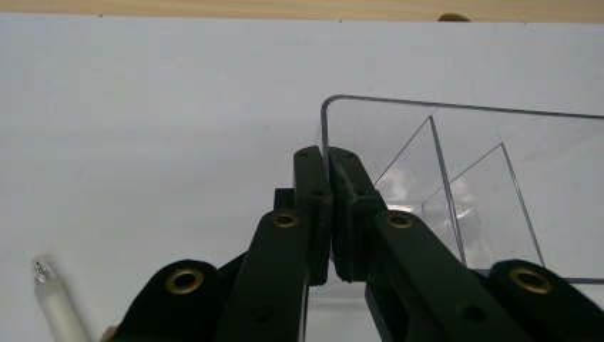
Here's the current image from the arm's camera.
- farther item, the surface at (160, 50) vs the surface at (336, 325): surface at (160, 50)
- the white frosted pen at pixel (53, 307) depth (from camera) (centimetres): 15.8
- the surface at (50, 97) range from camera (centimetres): 21.0
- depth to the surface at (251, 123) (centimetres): 22.5
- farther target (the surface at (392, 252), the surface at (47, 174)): surface at (47, 174)
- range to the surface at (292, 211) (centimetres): 7.8
